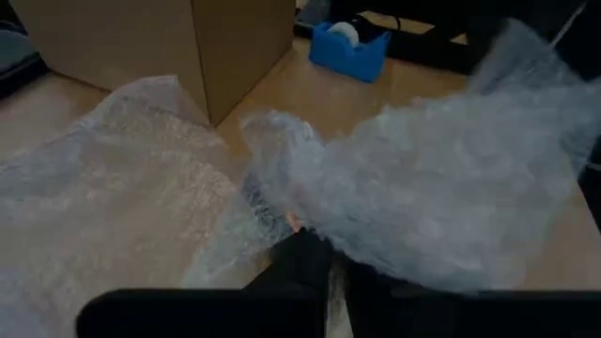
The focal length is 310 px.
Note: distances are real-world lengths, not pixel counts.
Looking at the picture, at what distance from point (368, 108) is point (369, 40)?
0.120 m

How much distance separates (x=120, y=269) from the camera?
0.853 ft

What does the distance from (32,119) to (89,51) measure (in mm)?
107

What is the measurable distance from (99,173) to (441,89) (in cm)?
49.5

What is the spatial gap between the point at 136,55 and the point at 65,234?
199 millimetres

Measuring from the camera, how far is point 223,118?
0.395 meters

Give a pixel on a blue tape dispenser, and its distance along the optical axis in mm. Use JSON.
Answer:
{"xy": [349, 42], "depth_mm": 470}

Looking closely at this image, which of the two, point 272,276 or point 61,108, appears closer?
point 272,276

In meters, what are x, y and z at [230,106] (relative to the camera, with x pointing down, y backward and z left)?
(-0.086, -0.398, 0.095)

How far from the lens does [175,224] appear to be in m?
0.292

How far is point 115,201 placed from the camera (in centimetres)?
30.1

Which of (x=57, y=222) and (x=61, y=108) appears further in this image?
(x=61, y=108)

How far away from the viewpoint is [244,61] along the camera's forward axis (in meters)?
0.391

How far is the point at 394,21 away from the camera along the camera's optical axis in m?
0.584

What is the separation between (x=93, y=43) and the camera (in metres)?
0.351

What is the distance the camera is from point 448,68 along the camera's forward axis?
53.5cm

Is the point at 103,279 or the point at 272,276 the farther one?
the point at 103,279

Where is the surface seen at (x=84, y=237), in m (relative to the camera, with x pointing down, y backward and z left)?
(0.059, -0.275, 0.200)
